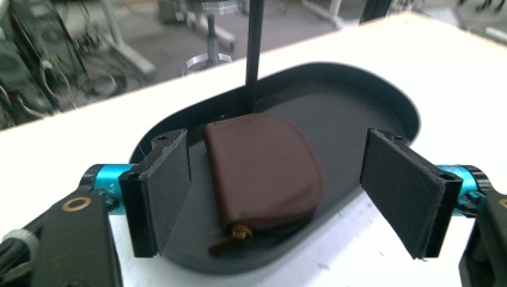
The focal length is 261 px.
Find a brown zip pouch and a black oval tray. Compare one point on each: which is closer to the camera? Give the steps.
Brown zip pouch: pixel (259, 171), depth ≈ 20.2 cm
Black oval tray: pixel (383, 90), depth ≈ 30.3 cm
Comparison: 20.2 < 30.3
Answer: brown zip pouch
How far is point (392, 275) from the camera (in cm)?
18.4
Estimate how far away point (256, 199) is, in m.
0.184
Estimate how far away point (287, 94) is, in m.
0.318
